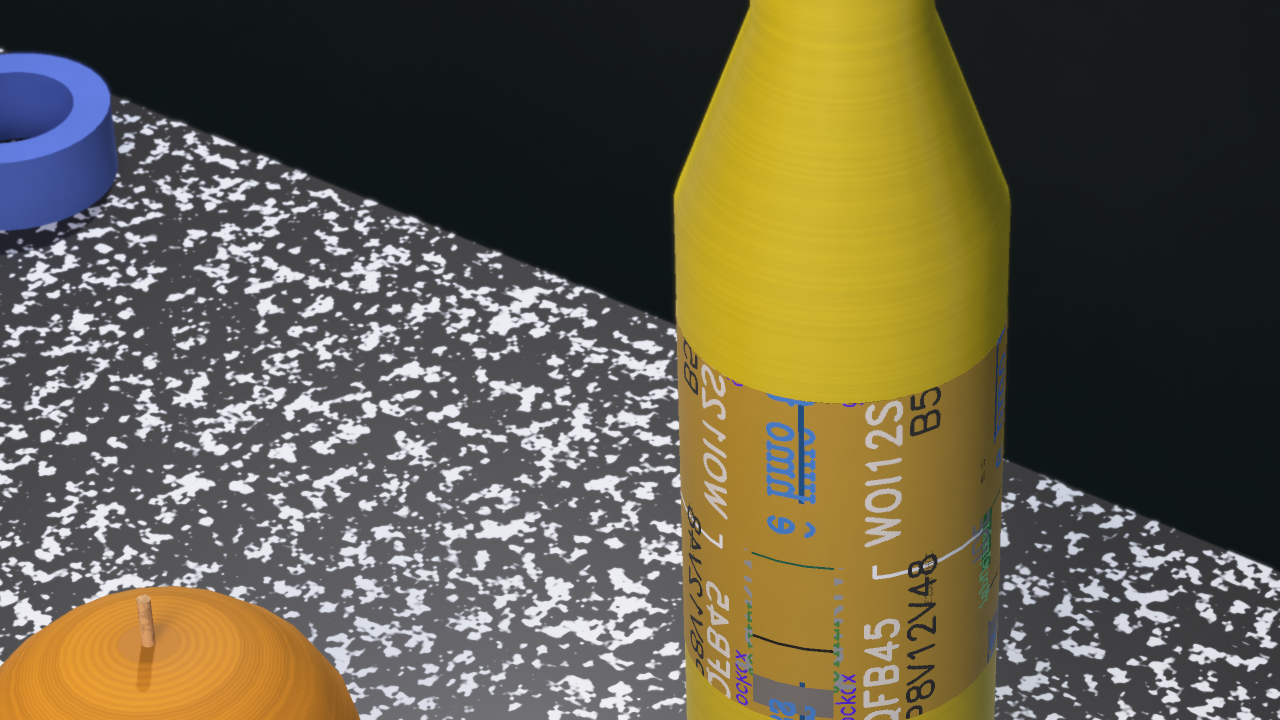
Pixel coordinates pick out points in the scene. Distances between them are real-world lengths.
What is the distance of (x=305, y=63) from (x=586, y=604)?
0.632 metres

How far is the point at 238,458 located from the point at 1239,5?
1.340ft

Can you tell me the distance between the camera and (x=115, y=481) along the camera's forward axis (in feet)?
2.985

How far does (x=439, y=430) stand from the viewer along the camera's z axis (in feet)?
3.025

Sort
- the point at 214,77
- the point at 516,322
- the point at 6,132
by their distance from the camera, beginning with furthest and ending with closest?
the point at 214,77 → the point at 6,132 → the point at 516,322

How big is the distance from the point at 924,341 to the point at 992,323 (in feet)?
0.061

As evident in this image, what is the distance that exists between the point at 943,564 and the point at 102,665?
15.3cm

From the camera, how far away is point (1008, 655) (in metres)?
0.854

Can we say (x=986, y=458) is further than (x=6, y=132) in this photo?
No

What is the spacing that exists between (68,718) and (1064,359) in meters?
0.623

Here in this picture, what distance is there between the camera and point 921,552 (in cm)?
75.6

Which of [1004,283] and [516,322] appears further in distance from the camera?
[516,322]

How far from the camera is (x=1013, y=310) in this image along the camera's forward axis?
1.320 meters

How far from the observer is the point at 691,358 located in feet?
2.455

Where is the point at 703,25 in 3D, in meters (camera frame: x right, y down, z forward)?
(0.020, -0.108, 1.343)

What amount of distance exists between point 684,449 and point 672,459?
0.145 meters

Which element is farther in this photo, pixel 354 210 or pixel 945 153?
pixel 354 210

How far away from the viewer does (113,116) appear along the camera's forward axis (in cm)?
103.1

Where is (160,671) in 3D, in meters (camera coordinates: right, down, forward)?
(-0.086, 0.056, 0.748)

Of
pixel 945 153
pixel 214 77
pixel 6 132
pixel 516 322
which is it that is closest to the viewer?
pixel 945 153

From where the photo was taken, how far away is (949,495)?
2.469 ft

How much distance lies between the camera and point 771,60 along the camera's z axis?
2.340ft

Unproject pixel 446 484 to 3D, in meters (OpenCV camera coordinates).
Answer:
(-0.042, 0.027, 0.906)
